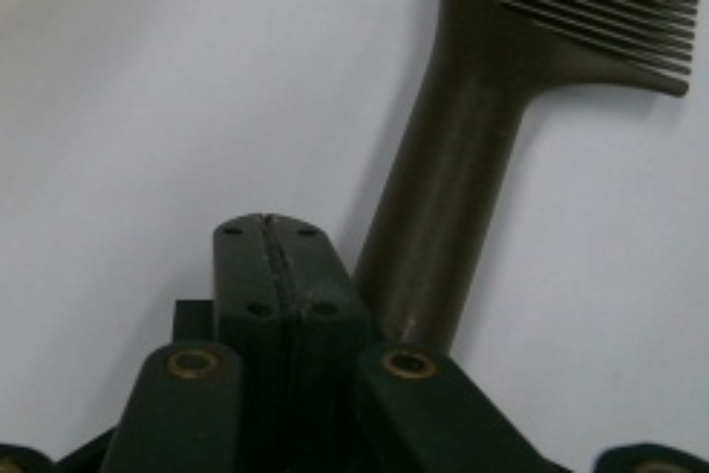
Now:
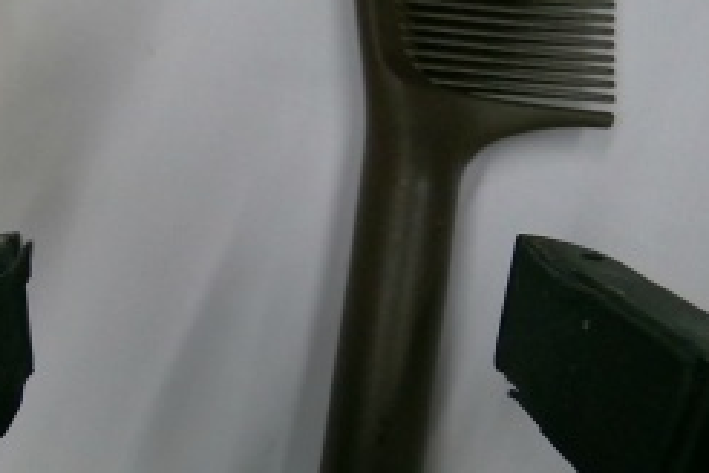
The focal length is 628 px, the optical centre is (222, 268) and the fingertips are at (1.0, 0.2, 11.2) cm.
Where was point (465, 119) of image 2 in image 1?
[541, 49]
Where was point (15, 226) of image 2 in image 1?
[41, 120]
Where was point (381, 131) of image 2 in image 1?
[453, 39]
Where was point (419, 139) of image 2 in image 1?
[492, 52]
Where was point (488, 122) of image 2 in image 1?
[563, 60]
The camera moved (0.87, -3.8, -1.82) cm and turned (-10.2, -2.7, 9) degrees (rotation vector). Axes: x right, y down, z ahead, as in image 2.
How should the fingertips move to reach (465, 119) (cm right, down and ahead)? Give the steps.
Match in image 1: (541, 49)
Lens distortion: small
Corrected for the turn = (541, 49) rotated by (10.2, 2.7, -9) degrees = (559, -151)
Disparity in y = -151 - 119 = -270 px
Pixels from centre = -151 - 268 = -419 px
Depth = (focal length * move down - pixels from centre * move ahead) / disparity = (628 * (-3.8) - (-419) * (-1.82)) / (-270) = (-2386.4 - 762.58) / (-270) = -3148.98 / (-270) = 11.7 cm
Right of the camera = (x - centre x) * depth / focal length = (465 - 222) * 11.7 / 628 = 4.5 cm
Down from the camera = (y - centre y) * depth / focal length = (119 - 268) * 11.7 / 628 = -2.8 cm
Offset = (right, down, depth) - fingertips = (4.5, -2.8, 11.7) - (1.0, 0.2, 11.2) = (3.5, -3.0, 0.5) cm
Would the fingertips close on that exact spot? no
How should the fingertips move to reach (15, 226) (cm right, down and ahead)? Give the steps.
Match in image 1: (41, 120)
Lens distortion: small
Corrected for the turn = (41, 120) rotated by (10.2, 2.7, -9) degrees = (33, 29)
Disparity in y = 29 - 226 = -197 px
Pixels from centre = 29 - 268 = -239 px
Depth = (focal length * move down - pixels from centre * move ahead) / disparity = (628 * (-3.8) - (-239) * (-1.82)) / (-197) = (-2386.4 - 434.98) / (-197) = -2821.38 / (-197) = 14.3 cm
Right of the camera = (x - centre x) * depth / focal length = (15 - 222) * 14.3 / 628 = -4.7 cm
Down from the camera = (y - centre y) * depth / focal length = (226 - 268) * 14.3 / 628 = -1.0 cm
Offset = (right, down, depth) - fingertips = (-4.7, -1.0, 14.3) - (1.0, 0.2, 11.2) = (-5.7, -1.2, 3.1) cm
Would the fingertips close on that exact spot? no
